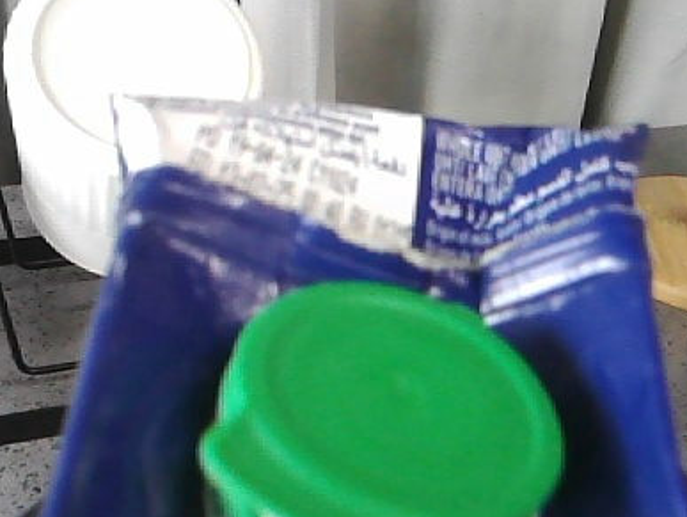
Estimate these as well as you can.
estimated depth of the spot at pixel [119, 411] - 7.6 centimetres
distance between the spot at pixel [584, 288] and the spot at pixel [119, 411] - 4.7 centimetres
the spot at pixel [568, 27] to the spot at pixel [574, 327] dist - 48.6 centimetres
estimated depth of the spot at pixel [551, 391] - 8.4 centimetres
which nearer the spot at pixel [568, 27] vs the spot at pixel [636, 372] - The spot at pixel [636, 372]
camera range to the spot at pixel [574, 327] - 8.7 centimetres
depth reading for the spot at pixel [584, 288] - 8.9 centimetres
